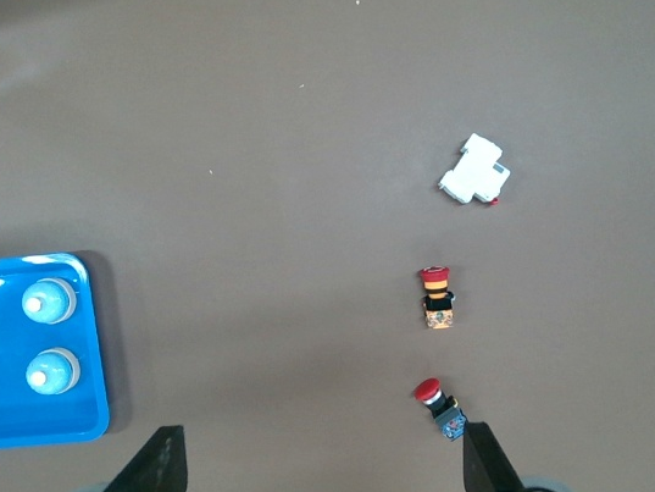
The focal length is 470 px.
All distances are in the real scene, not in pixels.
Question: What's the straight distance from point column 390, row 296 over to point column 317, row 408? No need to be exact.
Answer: 19 centimetres.

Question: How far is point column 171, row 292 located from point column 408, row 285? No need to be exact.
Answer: 33 centimetres.

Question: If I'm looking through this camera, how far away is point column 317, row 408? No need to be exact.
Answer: 65 centimetres.

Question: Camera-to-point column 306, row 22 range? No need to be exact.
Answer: 63 centimetres.

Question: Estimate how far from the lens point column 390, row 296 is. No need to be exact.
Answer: 63 centimetres.

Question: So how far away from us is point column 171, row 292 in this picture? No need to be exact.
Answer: 67 centimetres.

